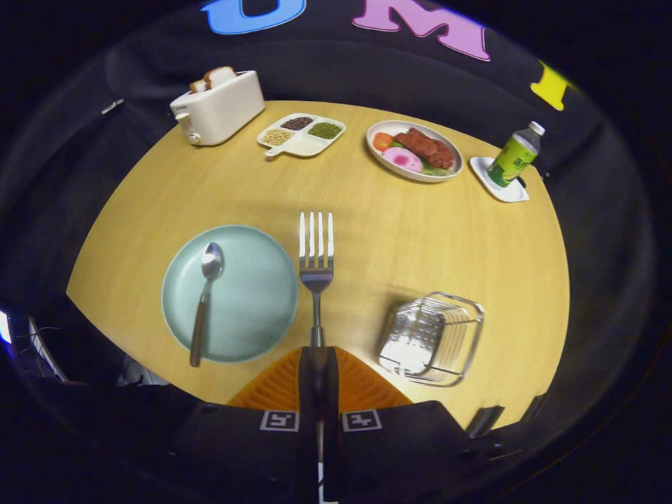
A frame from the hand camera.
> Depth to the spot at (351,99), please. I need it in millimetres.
544 mm
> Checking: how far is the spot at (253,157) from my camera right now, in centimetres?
41.4 cm
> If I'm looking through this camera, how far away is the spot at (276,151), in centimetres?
39.7 cm
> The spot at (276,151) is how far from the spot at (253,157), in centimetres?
5.7 cm
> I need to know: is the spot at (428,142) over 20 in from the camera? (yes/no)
no
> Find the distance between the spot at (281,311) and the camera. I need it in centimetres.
27.3 cm
